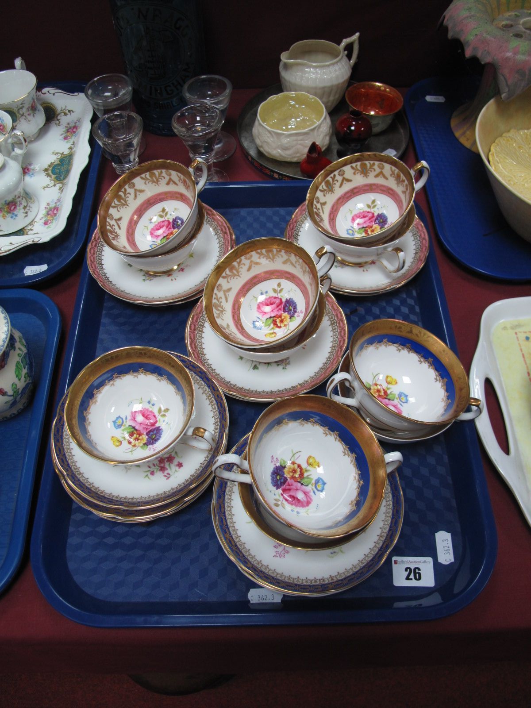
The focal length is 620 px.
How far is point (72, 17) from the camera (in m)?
0.707
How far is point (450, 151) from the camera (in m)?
0.696
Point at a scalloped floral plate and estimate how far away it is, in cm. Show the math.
Pixel: (302, 561)
Opposite edges: (219, 539), (390, 552)
Size in the image = √((390 - 219)² + (552 - 539)²) = 171 px
Physical size ≈ 12.2 cm
Distance from the camera = focal length · physical size / size in the image = 620 · 12.2 / 171 = 44.2 cm
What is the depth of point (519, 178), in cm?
62.5
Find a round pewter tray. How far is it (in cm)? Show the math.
Pixel: (292, 168)
Opposite edges: (239, 137), (409, 137)
Size in the image = 409 - 239 = 170 px
Physical size ≈ 19.0 cm
Distance from the camera = focal length · physical size / size in the image = 620 · 19.0 / 170 = 69.3 cm
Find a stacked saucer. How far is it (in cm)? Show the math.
Pixel: (139, 440)
Opposite edges: (63, 487), (218, 389)
Size in the image = √((218 - 63)² + (487 - 389)²) = 183 px
Physical size ≈ 14.0 cm
Distance from the camera = focal length · physical size / size in the image = 620 · 14.0 / 183 = 47.4 cm
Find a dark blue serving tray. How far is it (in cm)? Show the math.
Pixel: (190, 543)
Opposite edges: (38, 515), (477, 451)
Size in the image = √((477 - 38)² + (515 - 451)²) = 444 px
Physical size ≈ 34.5 cm
Distance from the camera = focal length · physical size / size in the image = 620 · 34.5 / 444 = 48.2 cm
